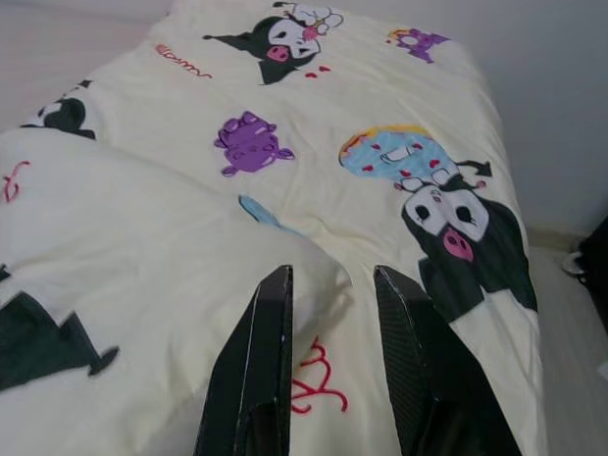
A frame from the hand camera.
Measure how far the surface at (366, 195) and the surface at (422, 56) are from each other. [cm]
around 36.8 cm
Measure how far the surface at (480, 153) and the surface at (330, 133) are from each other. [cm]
around 19.9 cm
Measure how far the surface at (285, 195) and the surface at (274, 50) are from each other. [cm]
around 38.2 cm
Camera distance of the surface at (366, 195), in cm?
around 47.4 cm
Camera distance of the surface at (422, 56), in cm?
around 69.7 cm
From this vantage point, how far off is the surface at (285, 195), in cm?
around 47.8 cm
